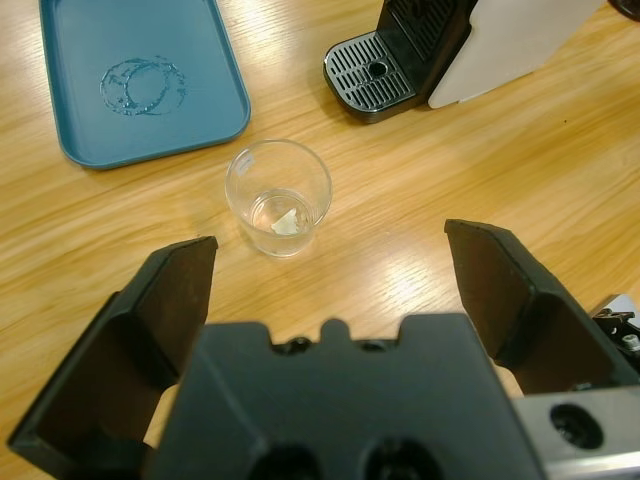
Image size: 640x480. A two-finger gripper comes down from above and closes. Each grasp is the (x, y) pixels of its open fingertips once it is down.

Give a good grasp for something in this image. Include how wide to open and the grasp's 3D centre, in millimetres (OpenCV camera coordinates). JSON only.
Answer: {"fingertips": [[217, 187], [250, 190]], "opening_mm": 29, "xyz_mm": [-84, -64, 272]}

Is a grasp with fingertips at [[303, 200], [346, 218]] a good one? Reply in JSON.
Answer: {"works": true}

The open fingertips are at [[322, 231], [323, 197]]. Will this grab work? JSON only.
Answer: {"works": false, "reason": "slips"}

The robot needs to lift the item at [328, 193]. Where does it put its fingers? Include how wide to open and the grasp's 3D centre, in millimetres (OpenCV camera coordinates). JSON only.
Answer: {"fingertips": [[311, 203], [338, 213]], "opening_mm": 27, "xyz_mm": [-2, -49, 282]}

